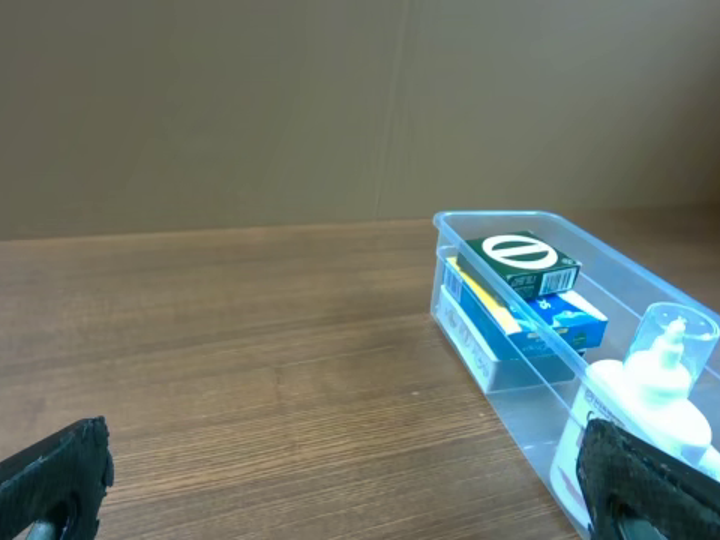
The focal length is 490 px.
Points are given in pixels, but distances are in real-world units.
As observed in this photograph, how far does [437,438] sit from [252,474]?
0.125 m

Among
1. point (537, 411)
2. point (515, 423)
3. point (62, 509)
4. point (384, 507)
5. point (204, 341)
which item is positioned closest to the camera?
point (62, 509)

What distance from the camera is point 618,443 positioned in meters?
0.083

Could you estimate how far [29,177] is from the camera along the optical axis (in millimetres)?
503

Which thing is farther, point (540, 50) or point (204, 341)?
point (540, 50)

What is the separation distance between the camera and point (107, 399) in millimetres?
336

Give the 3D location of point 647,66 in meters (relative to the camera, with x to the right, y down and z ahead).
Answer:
(0.395, -0.280, 0.674)

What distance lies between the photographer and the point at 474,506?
0.290 m

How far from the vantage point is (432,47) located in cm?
56.9

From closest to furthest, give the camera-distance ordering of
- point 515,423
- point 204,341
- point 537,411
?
point 537,411 → point 515,423 → point 204,341

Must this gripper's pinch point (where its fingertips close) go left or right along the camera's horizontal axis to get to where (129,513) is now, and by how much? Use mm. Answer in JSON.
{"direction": "left", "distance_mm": 124}

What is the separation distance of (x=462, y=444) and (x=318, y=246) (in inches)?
12.45

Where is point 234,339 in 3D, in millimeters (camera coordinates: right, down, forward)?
(-106, 59, 410)

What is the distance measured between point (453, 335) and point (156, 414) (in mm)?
245

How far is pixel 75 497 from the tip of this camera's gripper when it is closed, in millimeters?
48

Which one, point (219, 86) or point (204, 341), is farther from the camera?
point (219, 86)

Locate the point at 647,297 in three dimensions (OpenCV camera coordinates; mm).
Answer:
(217, 21, 371)

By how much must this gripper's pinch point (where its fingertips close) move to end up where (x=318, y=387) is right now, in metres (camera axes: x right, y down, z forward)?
(-0.028, 0.055, 0.274)

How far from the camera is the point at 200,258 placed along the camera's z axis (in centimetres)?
53.1

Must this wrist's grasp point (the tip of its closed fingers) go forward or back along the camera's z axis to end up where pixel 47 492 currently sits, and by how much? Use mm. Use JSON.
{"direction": "back", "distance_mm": 20}

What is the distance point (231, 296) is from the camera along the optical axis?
470 millimetres

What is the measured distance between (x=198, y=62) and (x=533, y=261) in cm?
38.8

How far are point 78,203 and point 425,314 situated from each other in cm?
39.8

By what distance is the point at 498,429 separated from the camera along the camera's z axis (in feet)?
1.139

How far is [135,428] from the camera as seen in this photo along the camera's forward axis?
1.041 ft

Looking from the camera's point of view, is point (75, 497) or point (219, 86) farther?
point (219, 86)

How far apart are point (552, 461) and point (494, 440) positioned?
4.6 centimetres
